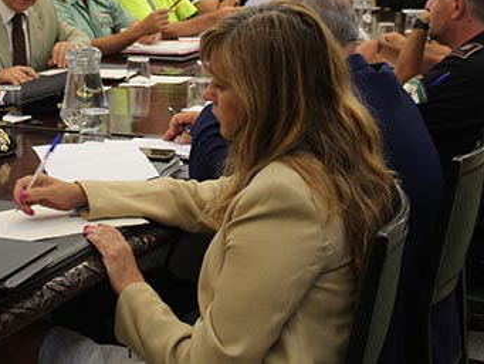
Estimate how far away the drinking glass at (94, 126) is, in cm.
313.3
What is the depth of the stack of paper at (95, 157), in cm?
264.8
